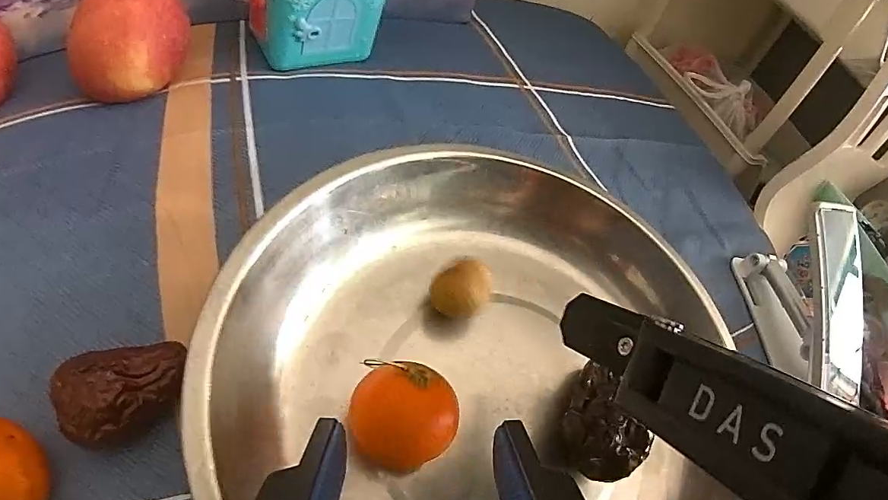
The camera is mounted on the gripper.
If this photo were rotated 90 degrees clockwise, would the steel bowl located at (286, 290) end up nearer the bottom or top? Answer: top
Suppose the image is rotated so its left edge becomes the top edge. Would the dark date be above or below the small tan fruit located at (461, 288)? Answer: below
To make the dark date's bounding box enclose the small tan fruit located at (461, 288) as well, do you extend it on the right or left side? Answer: left
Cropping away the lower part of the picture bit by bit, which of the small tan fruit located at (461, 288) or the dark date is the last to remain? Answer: the small tan fruit
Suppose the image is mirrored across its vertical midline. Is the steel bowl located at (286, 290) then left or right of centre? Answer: right
